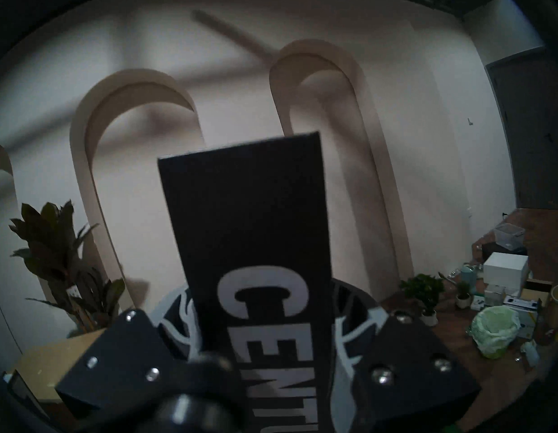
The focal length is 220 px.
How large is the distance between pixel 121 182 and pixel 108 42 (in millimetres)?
925

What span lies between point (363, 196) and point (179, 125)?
1494 millimetres

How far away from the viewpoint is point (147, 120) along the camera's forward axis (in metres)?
1.330

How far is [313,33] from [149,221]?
1768 millimetres

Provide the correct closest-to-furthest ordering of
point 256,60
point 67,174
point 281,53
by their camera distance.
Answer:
point 67,174 → point 256,60 → point 281,53

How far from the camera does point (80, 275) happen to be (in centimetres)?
104.0

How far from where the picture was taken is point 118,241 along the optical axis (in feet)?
4.332

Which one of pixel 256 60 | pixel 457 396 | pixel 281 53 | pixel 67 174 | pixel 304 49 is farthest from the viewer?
pixel 304 49

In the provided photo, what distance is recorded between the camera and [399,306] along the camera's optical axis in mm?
1741

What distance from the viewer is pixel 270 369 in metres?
0.089

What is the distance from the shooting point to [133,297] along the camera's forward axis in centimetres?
135.8

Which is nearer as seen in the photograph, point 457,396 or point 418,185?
point 457,396

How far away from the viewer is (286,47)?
141.1 centimetres

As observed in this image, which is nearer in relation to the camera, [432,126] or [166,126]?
[166,126]

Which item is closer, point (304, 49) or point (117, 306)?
point (117, 306)

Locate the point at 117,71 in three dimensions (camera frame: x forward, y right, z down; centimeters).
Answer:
(110.0, -98.0, -88.6)

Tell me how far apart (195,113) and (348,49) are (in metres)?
1.246

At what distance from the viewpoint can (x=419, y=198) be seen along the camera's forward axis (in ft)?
5.643

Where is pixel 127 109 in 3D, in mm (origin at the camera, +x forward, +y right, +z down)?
(1290, -1008, -709)

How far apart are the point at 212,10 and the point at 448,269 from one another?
2842mm

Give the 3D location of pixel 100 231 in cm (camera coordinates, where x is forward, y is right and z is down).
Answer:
(121.3, -110.2, 9.5)

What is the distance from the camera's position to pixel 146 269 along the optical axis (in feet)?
4.512

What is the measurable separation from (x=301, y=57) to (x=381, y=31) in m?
0.784
